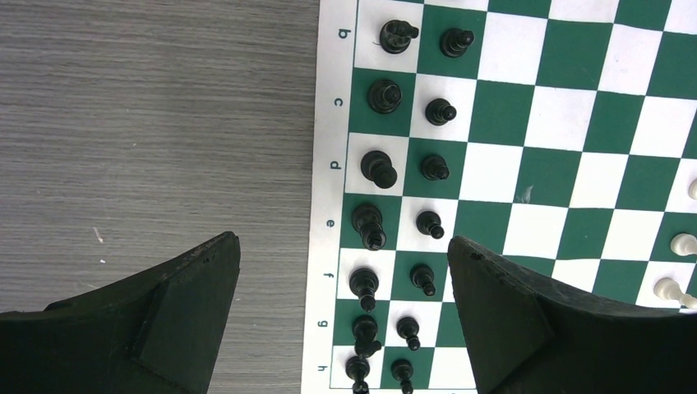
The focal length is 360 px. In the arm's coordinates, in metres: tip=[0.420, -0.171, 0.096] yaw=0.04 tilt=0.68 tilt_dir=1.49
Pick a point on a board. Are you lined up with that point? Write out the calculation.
Board: pixel (565, 145)
Going straight down, the gripper lands at: (332, 203)
Gap right in the image ≈ 0.148 m
Gap up in the image ≈ 0.036 m
Image right, in the arm's axes = (cos(yaw), sin(yaw)) = (cos(0.04), sin(0.04)) = (0.999, 0.040)
Image up, in the arm's axes = (-sin(yaw), cos(yaw)) = (-0.040, 0.999)
Move = gap right × image right + gap up × image up = 0.148 × (0.999, 0.040) + 0.036 × (-0.040, 0.999) = (0.146, 0.042) m
New position = tip + move = (0.420, -0.171) + (0.146, 0.042) = (0.566, -0.129) m
Length of the move = √(0.146² + 0.042²) = 0.152 m
Lined up (within 0.02 m)? 0.152 ≥ 0.02, so no
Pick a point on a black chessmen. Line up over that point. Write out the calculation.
Black chessmen: pixel (398, 32)
Going straight down, the gripper lands at: (332, 203)
Gap right in the image ≈ 0.032 m
Gap up in the image ≈ 0.094 m
Image right, in the arm's axes = (cos(yaw), sin(yaw)) = (cos(0.04), sin(0.04)) = (0.999, 0.040)
Image up, in the arm's axes = (-sin(yaw), cos(yaw)) = (-0.040, 0.999)
Move = gap right × image right + gap up × image up = 0.032 × (0.999, 0.040) + 0.094 × (-0.040, 0.999) = (0.028, 0.095) m
New position = tip + move = (0.420, -0.171) + (0.028, 0.095) = (0.448, -0.076) m
Length of the move = √(0.028² + 0.095²) = 0.099 m
Lined up before moving (within 0.02 m)? 0.099 ≥ 0.02, so no
